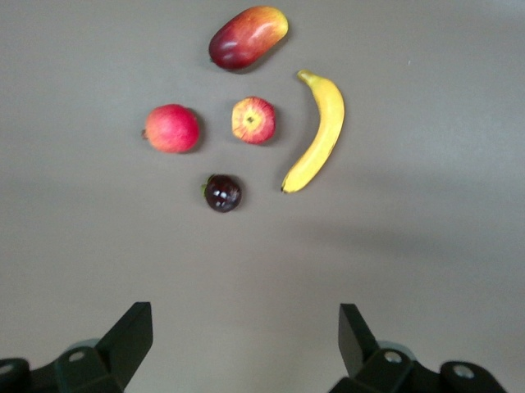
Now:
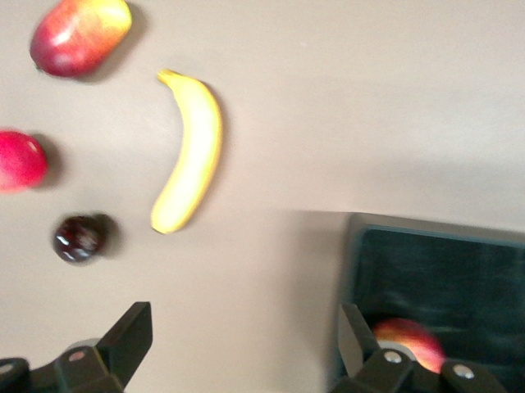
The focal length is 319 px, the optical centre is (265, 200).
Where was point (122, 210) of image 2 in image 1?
[250, 174]
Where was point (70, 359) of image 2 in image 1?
on the gripper
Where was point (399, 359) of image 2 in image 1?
on the gripper
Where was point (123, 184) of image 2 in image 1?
[254, 154]
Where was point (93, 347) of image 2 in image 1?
on the gripper
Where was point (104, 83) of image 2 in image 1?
[251, 75]
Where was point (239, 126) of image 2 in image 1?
[353, 118]
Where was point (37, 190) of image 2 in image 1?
[181, 154]
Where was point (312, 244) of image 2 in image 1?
[395, 209]
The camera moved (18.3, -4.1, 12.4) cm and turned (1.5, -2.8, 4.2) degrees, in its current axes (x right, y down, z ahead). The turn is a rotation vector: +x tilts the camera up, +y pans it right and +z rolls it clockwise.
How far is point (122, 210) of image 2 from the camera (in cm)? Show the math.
Same point in image 1: (250, 174)
Lens distortion: small
Corrected for the turn = (250, 174) rotated by (-1.5, 2.8, -4.2) degrees = (264, 183)
Parallax in x = 264 - 122 = 142 px
Pixels from centre = 264 - 265 = -1 px
Depth = (focal length · move right - pixels from centre · move ahead) / parallax = (319 · 18.3 - (-1) · 12.4) / 142 = (5837.7 - (-12.4)) / 142 = 5850.1 / 142 = 41.2 cm
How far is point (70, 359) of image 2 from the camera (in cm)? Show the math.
Same point in image 1: it moves with the camera, so can't triangulate
Estimated depth ≈ 10.2 cm
